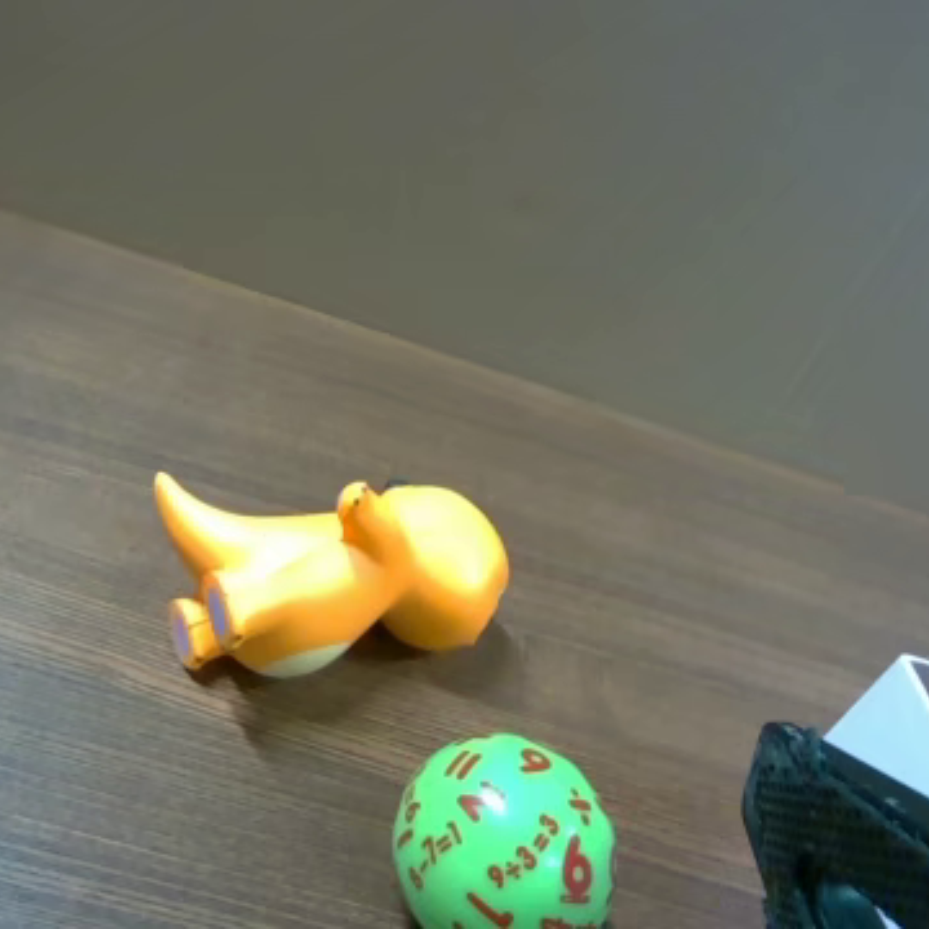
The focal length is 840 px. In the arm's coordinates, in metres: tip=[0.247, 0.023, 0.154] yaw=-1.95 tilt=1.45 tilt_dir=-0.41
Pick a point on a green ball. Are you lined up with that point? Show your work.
Green ball: at (499, 821)
Where the gripper would land, going straight down: below the picture
Gap right in the picture ≈ 0.074 m
Gap up in the picture ≈ 0.076 m
Picture right, in the arm's axes = (cos(yaw), sin(yaw)) = (cos(-1.95), sin(-1.95)) = (-0.370, -0.929)
Picture up, in the arm's axes = (-sin(yaw), cos(yaw)) = (0.929, -0.370)
Move = gap right * picture right + gap up * picture up = 0.074 * (-0.370, -0.929) + 0.076 * (0.929, -0.370) = (0.043, -0.097) m
Target = tip + move = (0.247, 0.023) + (0.043, -0.097) = (0.290, -0.074) m
Length of the move = sqrt(0.043^2 + (-0.097)^2) = 0.106 m
Lined up (within 0.02 m)? 0.106 >= 0.02, so no
